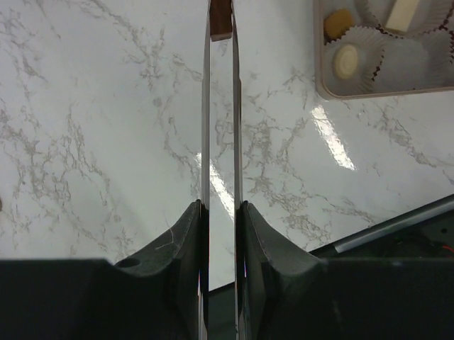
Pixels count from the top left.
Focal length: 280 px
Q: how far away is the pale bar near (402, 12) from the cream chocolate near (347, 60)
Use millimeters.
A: around 66 millimeters
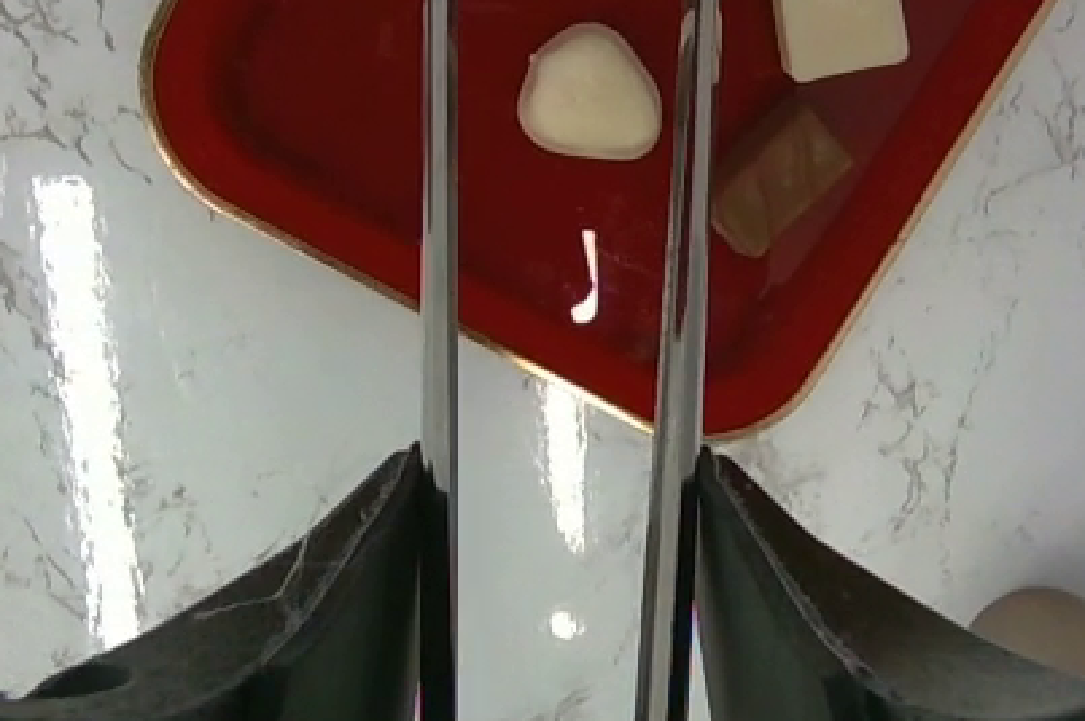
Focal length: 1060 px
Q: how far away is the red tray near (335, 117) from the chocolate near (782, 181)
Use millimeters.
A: around 104 millimeters
